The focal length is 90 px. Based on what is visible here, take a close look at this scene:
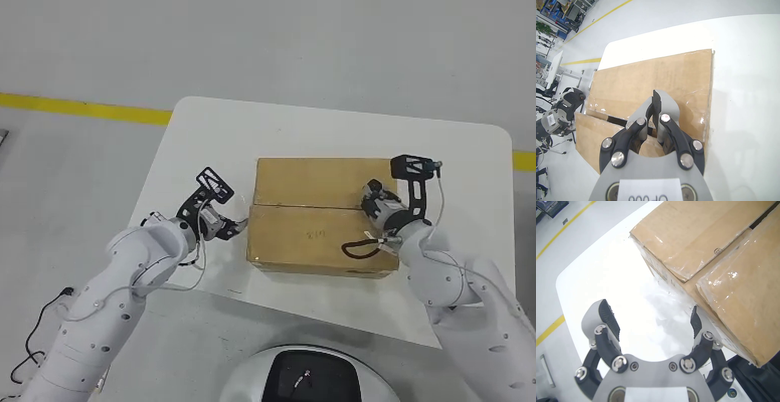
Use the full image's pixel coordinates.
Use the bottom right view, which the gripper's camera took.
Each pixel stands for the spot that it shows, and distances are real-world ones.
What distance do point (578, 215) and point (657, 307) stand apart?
7.372ft

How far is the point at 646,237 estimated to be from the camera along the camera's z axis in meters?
0.131

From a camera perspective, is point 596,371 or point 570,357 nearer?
point 596,371

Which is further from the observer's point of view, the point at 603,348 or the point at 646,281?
the point at 646,281

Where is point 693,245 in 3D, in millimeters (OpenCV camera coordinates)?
(50, -74, 114)

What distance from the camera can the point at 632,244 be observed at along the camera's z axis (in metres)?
0.322

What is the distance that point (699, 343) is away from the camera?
75mm

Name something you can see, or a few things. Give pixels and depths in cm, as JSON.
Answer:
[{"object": "box", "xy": [697, 242], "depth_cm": 11.3}]

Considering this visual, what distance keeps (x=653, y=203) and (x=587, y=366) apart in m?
0.511

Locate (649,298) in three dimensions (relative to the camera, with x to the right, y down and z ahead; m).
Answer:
(-0.015, -0.012, 0.287)

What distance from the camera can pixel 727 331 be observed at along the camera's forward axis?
0.098m

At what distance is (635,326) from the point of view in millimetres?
286

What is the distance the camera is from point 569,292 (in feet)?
1.168

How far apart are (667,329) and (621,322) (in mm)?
148

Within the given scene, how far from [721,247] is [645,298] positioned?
0.222 metres

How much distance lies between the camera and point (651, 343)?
10.62 inches

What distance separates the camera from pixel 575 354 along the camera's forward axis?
3.356 feet

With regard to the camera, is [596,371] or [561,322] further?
[561,322]
